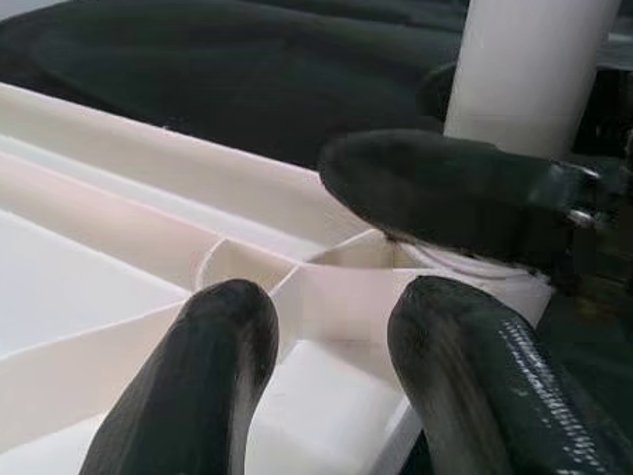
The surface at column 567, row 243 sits 0.126 m from the camera.
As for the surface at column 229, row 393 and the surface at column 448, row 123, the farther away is the surface at column 448, row 123.
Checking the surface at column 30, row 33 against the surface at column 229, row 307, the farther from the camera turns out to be the surface at column 30, row 33.
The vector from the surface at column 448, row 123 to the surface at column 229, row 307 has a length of 0.118 m.
